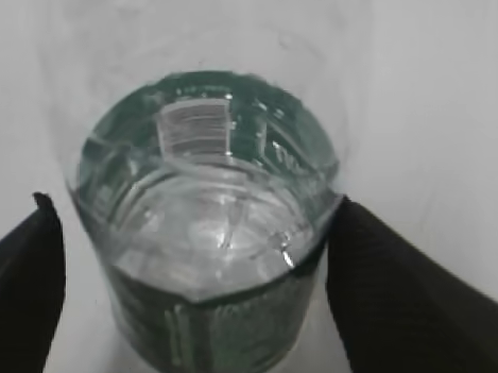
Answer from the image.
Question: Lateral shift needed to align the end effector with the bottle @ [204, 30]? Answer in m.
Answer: 0.008 m right

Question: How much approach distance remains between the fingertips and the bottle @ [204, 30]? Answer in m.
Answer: 0.186 m

